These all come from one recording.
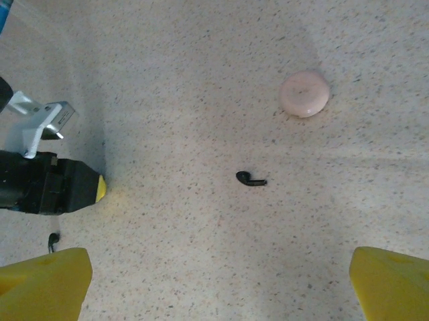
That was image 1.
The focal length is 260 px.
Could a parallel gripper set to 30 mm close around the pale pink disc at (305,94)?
no
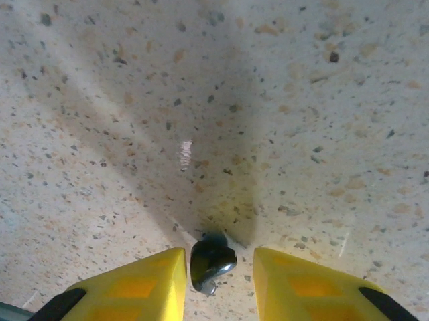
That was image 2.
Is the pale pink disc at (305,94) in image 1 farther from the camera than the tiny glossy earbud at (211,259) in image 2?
yes
